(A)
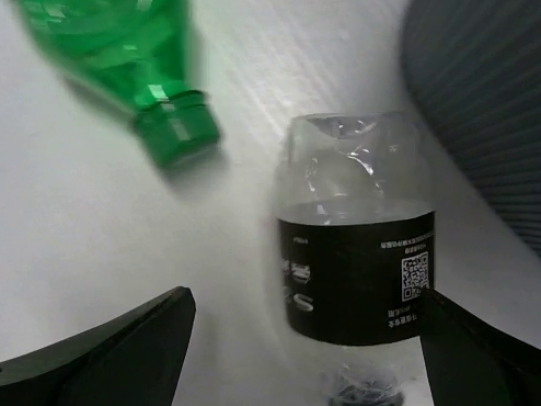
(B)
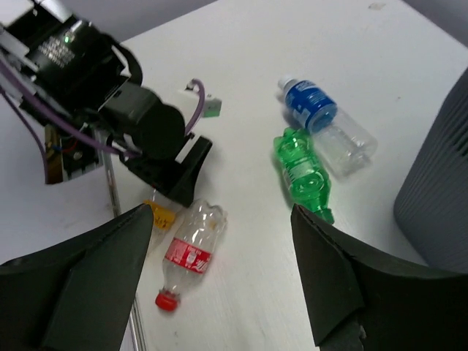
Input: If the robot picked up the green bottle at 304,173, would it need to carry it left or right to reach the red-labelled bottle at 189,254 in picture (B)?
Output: left
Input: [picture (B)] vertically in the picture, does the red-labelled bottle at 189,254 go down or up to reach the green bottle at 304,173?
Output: up
